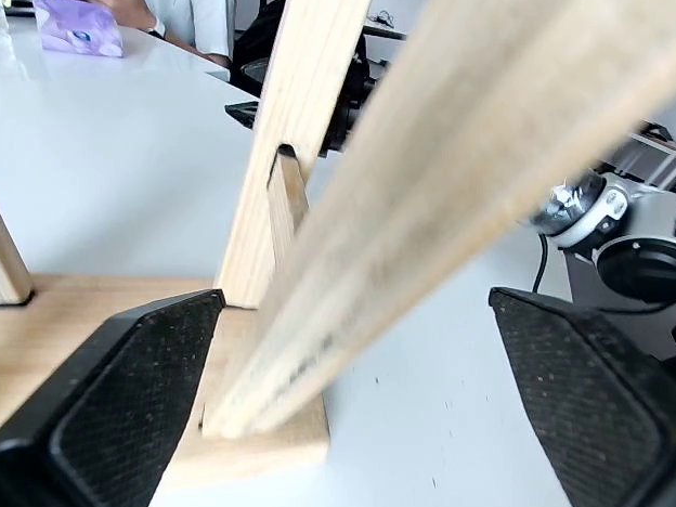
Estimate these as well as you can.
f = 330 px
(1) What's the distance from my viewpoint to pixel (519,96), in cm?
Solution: 6.4
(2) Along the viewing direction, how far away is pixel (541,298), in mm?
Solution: 78
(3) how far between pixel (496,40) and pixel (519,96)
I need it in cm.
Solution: 1.3
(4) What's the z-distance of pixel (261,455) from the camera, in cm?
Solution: 17.2
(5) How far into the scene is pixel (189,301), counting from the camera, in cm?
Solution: 8.3
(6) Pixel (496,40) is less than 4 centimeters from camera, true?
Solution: no
